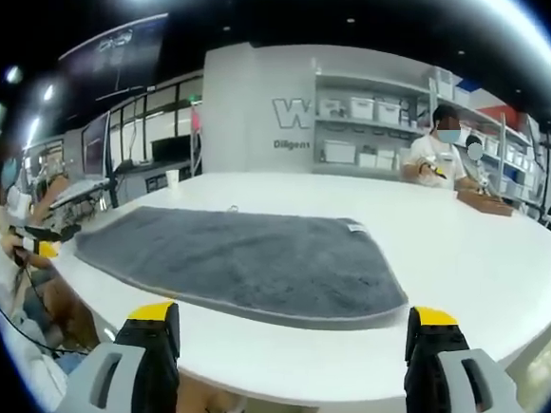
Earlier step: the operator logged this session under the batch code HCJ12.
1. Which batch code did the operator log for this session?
The operator logged the batch code HCJ12.
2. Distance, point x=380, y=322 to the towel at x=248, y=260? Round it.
0.2 m
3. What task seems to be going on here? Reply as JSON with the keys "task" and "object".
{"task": "handling or folding", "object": "grey towel"}
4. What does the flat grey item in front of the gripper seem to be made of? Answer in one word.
Fabric
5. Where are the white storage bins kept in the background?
on the shelves
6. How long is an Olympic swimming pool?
An Olympic swimming pool is 50 metres long.
